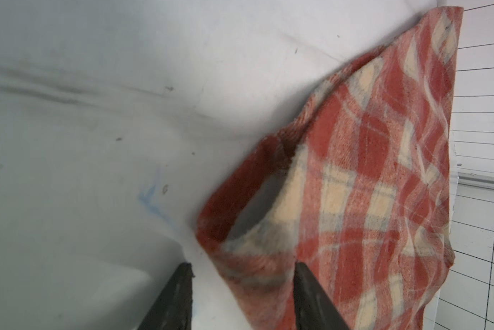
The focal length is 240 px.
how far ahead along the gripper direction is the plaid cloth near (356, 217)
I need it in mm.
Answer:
86
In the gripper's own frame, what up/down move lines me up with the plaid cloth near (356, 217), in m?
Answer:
0.057 down
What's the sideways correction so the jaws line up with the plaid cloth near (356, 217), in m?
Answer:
0.101 right
